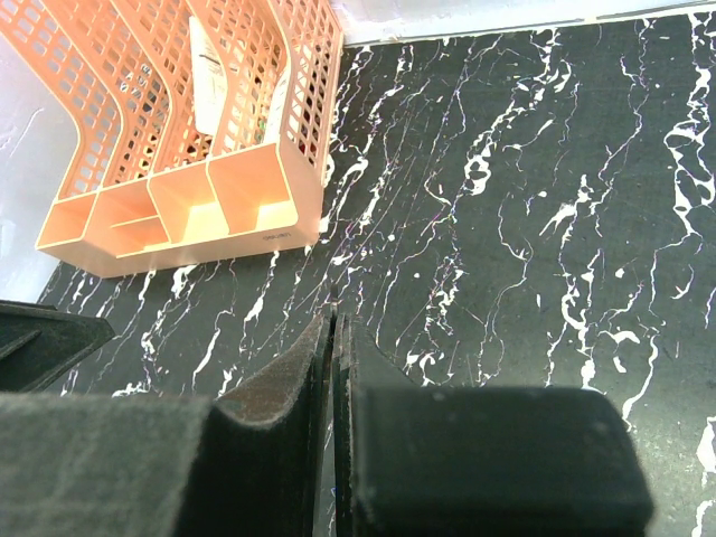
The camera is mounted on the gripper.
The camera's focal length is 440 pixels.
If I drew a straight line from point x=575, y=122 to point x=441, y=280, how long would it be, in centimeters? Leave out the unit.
18.4
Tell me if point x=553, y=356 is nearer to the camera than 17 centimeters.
No.
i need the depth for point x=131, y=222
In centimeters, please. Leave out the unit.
49.7
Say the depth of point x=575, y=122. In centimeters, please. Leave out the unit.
38.4
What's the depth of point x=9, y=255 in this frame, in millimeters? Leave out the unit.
604
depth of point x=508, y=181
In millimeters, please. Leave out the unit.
388
